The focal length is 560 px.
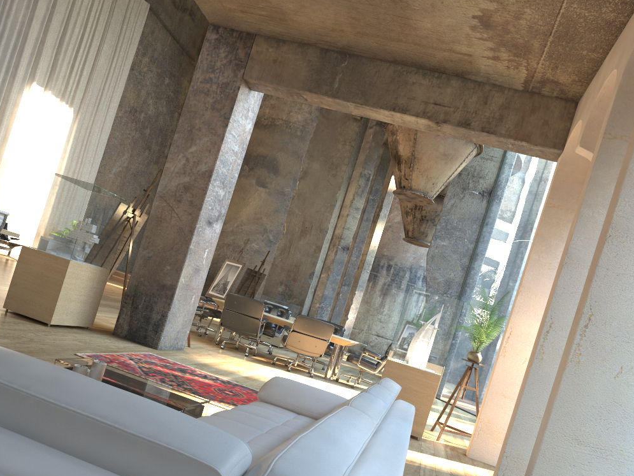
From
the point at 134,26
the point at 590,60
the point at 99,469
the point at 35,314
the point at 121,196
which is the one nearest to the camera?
the point at 99,469

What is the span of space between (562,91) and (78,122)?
47.3 ft

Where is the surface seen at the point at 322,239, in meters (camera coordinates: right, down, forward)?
(0.12, 0.06, 13.48)

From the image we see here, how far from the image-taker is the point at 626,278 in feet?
9.71

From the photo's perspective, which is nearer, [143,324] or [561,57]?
[561,57]

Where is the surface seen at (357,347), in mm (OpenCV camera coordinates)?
(1423, 3805, 19200)

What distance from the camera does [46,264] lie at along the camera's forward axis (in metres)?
5.84

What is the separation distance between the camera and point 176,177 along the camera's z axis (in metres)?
6.76

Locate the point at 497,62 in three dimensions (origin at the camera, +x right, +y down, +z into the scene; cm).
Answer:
(178, -171, 579)

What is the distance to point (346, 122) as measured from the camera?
548 inches

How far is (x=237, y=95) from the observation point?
683cm

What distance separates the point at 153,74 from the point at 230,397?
17.5 metres

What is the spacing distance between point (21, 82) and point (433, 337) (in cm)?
2478

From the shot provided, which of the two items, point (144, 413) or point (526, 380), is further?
point (526, 380)

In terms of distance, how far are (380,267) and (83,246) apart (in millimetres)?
14506

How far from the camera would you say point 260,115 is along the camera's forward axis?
21673mm

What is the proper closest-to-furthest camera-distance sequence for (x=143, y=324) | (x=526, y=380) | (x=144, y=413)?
(x=144, y=413)
(x=526, y=380)
(x=143, y=324)

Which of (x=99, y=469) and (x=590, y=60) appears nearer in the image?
(x=99, y=469)

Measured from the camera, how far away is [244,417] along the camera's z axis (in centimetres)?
262

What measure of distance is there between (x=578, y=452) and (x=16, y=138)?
15352 millimetres

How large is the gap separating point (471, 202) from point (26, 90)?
11.4 meters

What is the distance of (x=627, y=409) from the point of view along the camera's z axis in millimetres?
2828

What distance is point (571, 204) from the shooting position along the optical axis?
5.89 m
